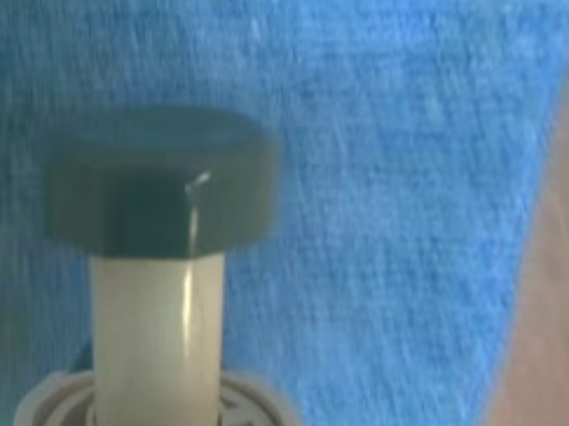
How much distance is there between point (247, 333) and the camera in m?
0.162

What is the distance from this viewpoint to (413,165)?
0.156 m

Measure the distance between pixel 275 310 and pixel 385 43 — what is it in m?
0.057

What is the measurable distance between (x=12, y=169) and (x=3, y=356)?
0.136 ft

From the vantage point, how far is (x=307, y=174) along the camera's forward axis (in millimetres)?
153

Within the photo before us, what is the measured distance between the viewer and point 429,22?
0.147 meters

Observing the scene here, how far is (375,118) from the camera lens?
0.152 metres

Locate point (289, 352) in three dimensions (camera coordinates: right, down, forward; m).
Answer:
(0.000, 0.030, 0.164)

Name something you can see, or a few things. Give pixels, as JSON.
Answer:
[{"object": "pipette", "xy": [160, 284]}]

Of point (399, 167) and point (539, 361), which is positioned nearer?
point (399, 167)

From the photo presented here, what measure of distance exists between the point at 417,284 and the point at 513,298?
0.068ft

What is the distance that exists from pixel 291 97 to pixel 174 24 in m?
0.026

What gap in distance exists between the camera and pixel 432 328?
0.552ft

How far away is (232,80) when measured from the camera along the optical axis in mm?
145

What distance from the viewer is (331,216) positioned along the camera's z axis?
15.7 cm

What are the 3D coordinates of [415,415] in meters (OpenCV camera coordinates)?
(0.027, 0.044, 0.174)

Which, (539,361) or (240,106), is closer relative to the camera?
(240,106)
